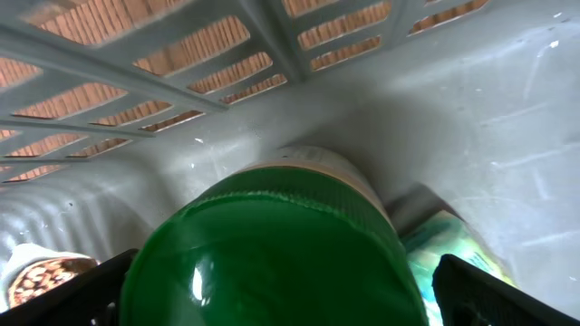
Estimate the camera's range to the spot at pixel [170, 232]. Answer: 6.1 cm
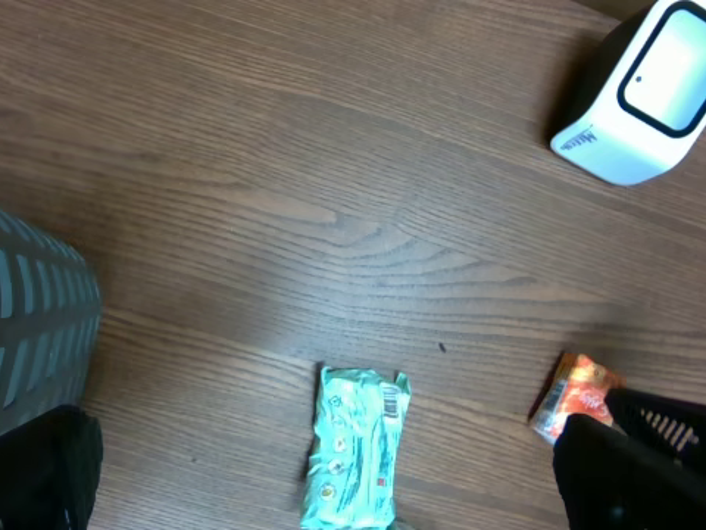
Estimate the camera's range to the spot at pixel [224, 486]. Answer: 37.0 cm
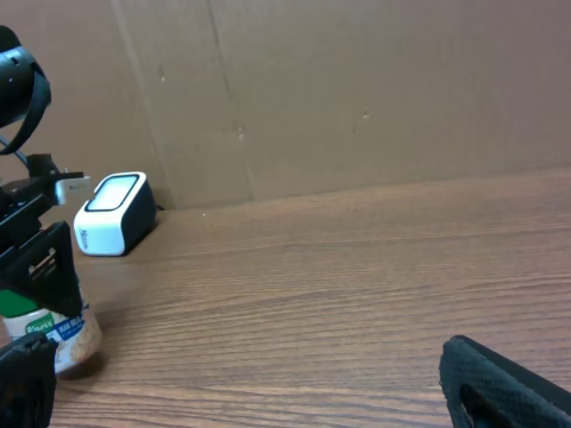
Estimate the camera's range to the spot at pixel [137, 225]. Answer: 57.7 cm
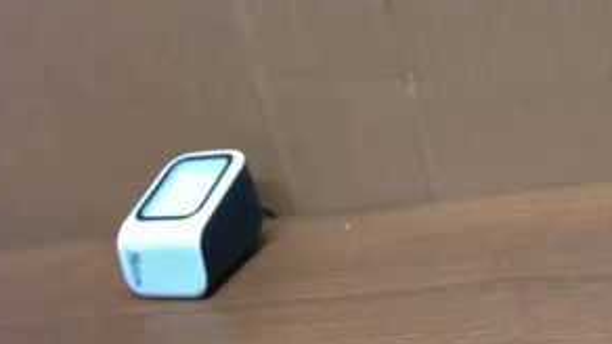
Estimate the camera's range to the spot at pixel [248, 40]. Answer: 66.2 cm
